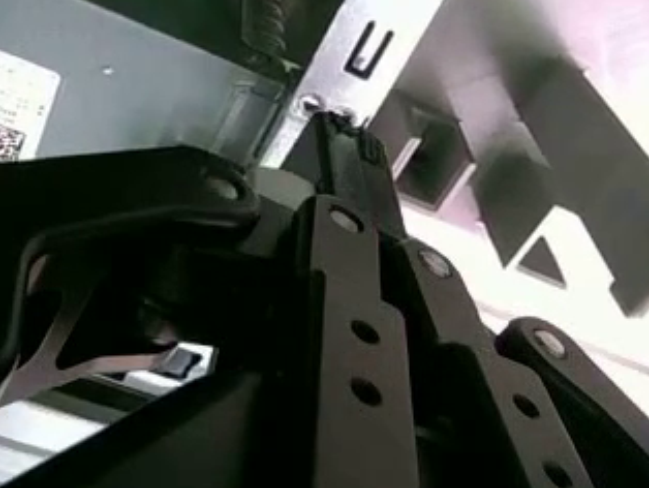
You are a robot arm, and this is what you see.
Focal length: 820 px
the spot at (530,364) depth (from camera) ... 118 mm
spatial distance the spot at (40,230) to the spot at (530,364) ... 69 mm
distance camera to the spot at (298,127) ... 167 mm
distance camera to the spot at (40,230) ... 90 mm
